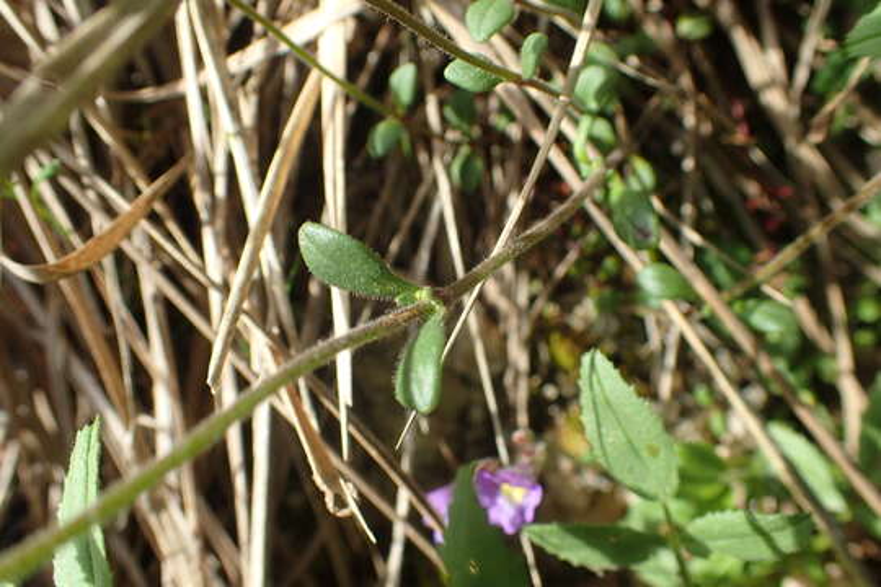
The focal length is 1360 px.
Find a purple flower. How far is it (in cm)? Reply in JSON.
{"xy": [495, 498], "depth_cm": 15.4}
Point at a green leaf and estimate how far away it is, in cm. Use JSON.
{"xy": [625, 431], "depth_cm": 13.2}
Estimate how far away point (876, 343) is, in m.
0.176
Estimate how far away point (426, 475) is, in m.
0.184
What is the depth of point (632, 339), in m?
0.185
